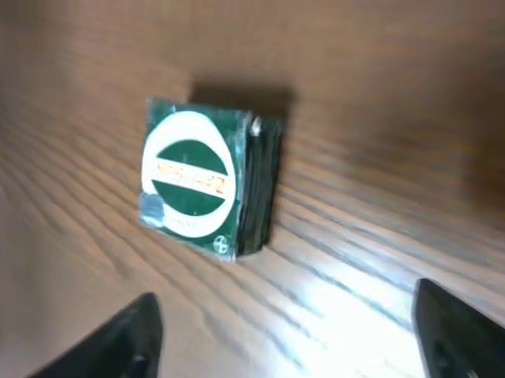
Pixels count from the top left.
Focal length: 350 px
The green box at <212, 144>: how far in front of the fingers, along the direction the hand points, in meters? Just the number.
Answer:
0.067
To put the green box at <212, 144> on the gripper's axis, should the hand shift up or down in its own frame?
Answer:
up
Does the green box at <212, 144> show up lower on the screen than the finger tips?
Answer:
no
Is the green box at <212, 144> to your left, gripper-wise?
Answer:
yes
